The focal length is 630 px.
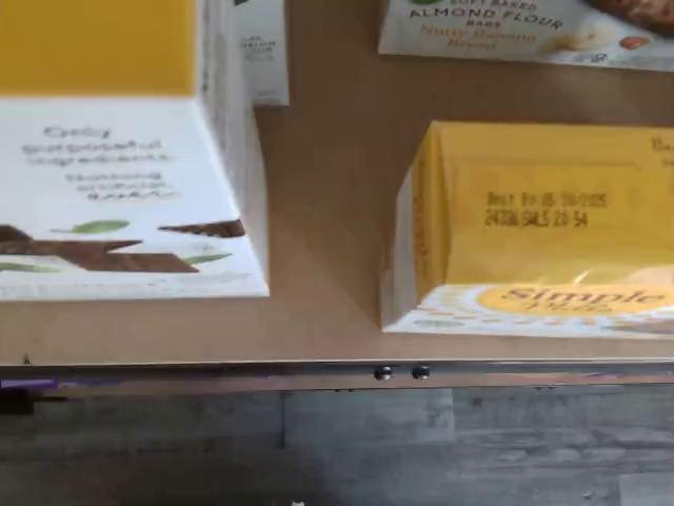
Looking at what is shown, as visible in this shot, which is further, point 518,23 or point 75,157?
point 518,23

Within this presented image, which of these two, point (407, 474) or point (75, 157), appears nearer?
point (75, 157)

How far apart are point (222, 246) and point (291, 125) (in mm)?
133

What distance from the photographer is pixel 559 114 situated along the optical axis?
0.315 m

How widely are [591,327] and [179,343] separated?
0.172m

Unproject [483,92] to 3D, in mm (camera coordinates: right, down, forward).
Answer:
(68, -85, 315)

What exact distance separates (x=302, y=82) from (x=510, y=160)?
171 millimetres

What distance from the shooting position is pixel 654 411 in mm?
996

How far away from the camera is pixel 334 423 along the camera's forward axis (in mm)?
972

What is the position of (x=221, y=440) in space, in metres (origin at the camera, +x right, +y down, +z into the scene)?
(-0.188, 0.264, 0.961)

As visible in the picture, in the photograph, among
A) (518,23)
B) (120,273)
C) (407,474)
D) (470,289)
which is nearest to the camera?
(470,289)

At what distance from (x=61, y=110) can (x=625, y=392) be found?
1044 millimetres

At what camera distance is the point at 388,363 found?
0.968 ft

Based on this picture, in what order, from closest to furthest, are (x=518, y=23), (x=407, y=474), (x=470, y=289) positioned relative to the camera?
(x=470, y=289) < (x=518, y=23) < (x=407, y=474)

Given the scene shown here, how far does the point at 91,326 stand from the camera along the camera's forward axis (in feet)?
0.927

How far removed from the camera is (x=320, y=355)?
28.5 centimetres

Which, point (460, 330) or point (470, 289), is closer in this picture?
point (470, 289)

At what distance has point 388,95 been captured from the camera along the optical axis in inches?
12.25

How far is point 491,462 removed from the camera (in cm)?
96.9

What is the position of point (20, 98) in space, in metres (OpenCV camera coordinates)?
(-0.049, -0.025, 0.097)

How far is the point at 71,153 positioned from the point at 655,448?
1.059 meters

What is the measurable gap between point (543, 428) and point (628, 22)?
0.806 m

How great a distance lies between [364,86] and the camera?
1.021ft
